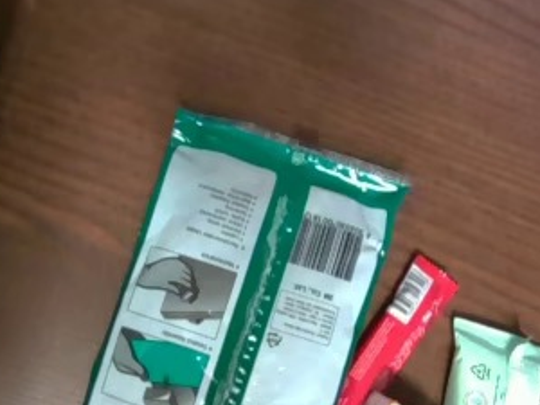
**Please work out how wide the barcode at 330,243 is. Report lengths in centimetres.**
3.3 centimetres wide.

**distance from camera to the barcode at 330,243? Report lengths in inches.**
Roughly 12.9 inches from the viewpoint.

